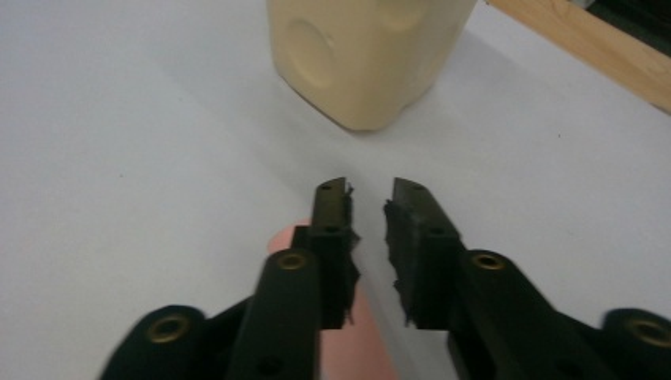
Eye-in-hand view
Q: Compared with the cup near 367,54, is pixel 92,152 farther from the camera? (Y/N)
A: Y
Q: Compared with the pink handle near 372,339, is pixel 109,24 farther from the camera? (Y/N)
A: Y
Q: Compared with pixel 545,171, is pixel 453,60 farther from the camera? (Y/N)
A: Y
